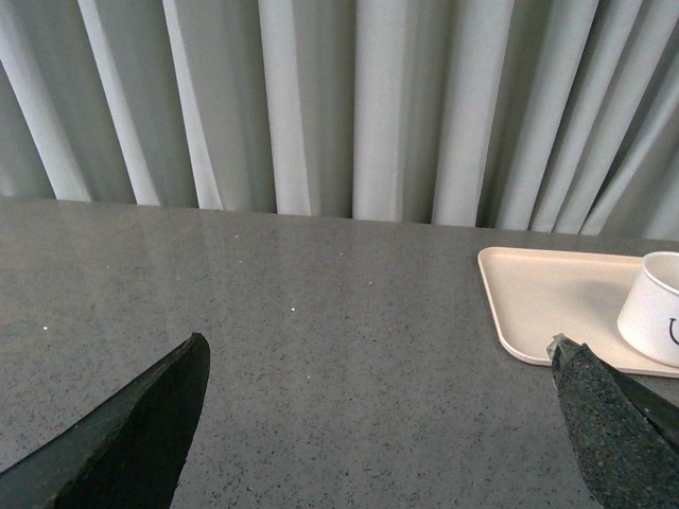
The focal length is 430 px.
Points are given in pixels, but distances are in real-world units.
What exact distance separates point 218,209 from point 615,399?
72.6 cm

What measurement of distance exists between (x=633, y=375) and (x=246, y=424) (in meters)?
0.377

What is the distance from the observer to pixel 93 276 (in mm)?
564

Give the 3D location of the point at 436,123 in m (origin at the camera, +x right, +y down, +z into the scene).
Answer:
(0.148, -0.209, 0.641)

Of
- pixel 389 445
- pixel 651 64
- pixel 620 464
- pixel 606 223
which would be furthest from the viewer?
pixel 606 223

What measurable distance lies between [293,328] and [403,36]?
0.395 metres

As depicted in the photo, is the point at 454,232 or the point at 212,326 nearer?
the point at 212,326

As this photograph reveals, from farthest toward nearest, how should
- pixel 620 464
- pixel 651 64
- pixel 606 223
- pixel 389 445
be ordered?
pixel 606 223
pixel 651 64
pixel 389 445
pixel 620 464

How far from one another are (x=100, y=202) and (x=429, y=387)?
69.2 cm

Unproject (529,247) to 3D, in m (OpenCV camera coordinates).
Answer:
(0.288, -0.021, 0.637)

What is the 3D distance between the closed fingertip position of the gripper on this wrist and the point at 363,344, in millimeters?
358

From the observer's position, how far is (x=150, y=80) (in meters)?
0.640

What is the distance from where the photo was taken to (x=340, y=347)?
44.7 centimetres

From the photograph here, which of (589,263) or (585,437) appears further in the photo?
(589,263)

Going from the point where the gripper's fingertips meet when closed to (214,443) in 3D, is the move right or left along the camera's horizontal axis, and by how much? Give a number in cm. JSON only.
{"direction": "left", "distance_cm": 11.1}

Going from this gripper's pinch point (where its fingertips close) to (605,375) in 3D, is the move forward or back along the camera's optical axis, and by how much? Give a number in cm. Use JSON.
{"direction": "back", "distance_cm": 2.0}

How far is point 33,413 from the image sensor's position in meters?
0.372

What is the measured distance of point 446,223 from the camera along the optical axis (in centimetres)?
70.3

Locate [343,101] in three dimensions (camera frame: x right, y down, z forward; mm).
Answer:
(6, -241, 637)

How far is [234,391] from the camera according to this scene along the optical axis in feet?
1.295

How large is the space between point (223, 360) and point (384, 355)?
165mm

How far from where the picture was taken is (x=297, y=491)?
31.3 centimetres

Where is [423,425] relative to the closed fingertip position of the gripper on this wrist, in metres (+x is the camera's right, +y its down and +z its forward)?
(0.064, 0.121, 0.263)

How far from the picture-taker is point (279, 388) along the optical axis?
398mm

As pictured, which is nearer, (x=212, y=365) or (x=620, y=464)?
(x=620, y=464)

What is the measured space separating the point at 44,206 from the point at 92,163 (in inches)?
4.83

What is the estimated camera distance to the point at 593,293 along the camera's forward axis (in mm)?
533
